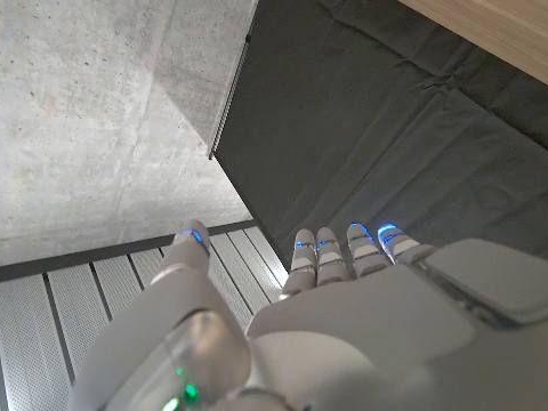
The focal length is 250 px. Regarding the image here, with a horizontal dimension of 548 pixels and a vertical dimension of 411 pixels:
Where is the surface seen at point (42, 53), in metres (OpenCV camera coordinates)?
(-0.718, -0.433, 0.768)

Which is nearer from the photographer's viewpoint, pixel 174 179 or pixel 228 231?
pixel 174 179

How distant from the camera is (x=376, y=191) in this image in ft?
2.633

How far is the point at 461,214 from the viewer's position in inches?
25.86

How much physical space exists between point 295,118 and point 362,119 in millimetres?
274

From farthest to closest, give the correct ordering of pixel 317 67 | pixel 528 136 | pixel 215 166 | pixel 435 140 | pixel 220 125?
pixel 215 166 > pixel 220 125 > pixel 317 67 > pixel 435 140 > pixel 528 136

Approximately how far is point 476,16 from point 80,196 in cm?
144.9

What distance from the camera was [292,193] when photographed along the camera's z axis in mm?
1033

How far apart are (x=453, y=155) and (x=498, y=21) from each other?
297mm

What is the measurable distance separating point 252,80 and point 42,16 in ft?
2.340

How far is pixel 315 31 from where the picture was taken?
90.1 cm

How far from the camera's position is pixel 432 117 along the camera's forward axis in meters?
0.685

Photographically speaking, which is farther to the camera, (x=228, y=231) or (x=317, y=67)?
(x=228, y=231)

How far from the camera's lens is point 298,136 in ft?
3.258

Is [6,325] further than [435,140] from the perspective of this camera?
Yes

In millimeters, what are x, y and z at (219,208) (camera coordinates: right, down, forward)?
(-422, 22, 1925)

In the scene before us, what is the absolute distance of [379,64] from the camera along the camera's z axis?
2.505ft

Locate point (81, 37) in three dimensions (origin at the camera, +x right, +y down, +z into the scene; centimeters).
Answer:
(-62.2, -49.8, 80.8)

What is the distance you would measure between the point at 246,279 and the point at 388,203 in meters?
1.331

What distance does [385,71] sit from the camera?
75.3cm

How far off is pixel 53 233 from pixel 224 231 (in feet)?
3.733

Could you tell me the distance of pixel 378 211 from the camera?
2.632 ft

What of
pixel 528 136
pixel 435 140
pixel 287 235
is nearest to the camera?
pixel 528 136
